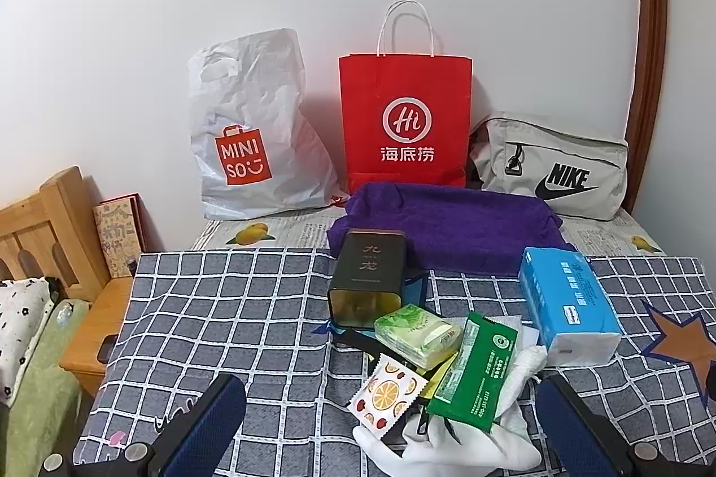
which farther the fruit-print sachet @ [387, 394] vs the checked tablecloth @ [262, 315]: the checked tablecloth
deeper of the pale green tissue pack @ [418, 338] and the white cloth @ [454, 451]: the pale green tissue pack
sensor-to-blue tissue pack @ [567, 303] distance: 13.6 inches
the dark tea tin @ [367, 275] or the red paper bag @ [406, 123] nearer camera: the dark tea tin
